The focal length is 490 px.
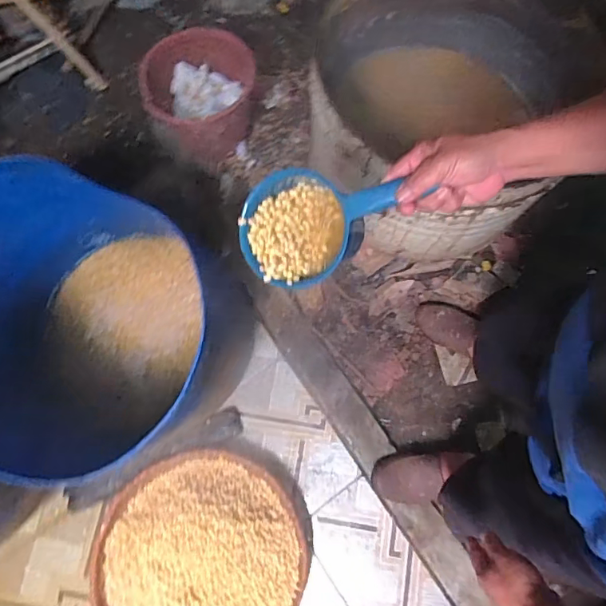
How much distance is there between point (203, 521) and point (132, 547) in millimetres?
215

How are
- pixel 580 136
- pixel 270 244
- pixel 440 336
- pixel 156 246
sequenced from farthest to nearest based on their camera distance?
1. pixel 156 246
2. pixel 440 336
3. pixel 270 244
4. pixel 580 136

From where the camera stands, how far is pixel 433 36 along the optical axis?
114.2 cm

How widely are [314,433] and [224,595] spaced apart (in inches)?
17.13

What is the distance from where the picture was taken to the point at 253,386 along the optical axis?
1496 millimetres

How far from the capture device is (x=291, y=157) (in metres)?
1.450

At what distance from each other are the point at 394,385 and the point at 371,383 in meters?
0.064

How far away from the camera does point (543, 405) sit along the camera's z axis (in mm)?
613

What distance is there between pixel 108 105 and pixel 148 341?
0.725m

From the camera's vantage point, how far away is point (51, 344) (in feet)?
4.518

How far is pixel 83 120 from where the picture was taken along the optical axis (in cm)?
150.2

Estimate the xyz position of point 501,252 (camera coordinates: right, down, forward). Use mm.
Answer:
(572, -146, 1358)

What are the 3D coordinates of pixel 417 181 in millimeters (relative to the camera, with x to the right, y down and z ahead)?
(120, -128, 495)

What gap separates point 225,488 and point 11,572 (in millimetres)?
628

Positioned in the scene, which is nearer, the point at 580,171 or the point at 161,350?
the point at 580,171

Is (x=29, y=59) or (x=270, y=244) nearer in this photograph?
(x=270, y=244)

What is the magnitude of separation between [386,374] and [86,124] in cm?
116.2

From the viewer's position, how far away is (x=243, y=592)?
128.3 cm

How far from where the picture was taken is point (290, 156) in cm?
145.1

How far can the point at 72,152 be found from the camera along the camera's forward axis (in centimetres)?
148.6

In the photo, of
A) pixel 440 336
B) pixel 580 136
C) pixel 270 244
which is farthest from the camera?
pixel 440 336

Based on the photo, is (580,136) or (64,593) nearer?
(580,136)

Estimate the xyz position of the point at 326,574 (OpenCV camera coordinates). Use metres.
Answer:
(0.070, 0.717, 1.382)
